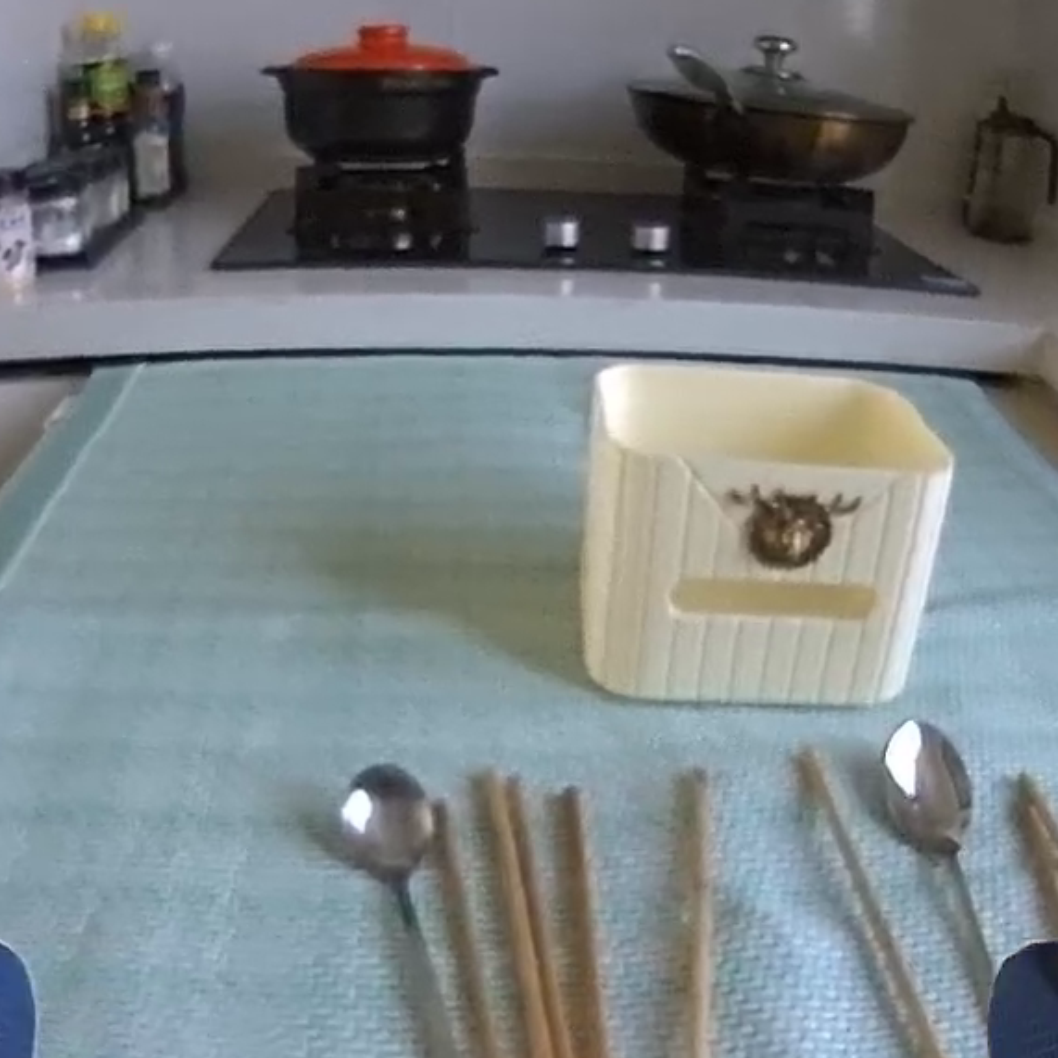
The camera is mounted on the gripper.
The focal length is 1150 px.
Operator: Mirror this picture across its horizontal midline: is the cream utensil holder near (766,521) now left or right of centre?
Robot: right
Operator: To set a sponge in the opposite half of the image from the cream utensil holder near (766,521), should the robot put it in the left or right half?
Robot: left
